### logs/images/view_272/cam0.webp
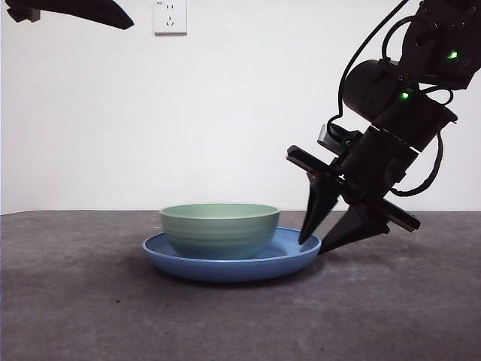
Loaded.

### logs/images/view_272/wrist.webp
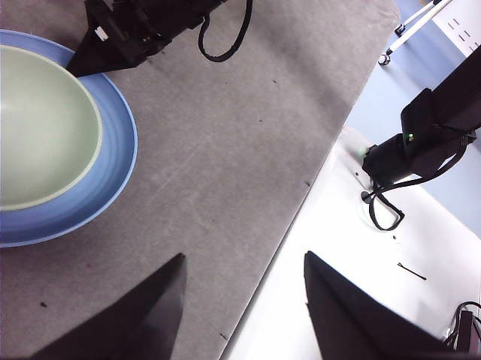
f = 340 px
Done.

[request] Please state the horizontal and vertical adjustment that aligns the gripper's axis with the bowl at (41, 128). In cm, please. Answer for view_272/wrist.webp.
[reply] Left by 19.5 centimeters; up by 0.4 centimeters.
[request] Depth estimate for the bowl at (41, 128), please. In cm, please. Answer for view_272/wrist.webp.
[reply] 32.5 centimeters.
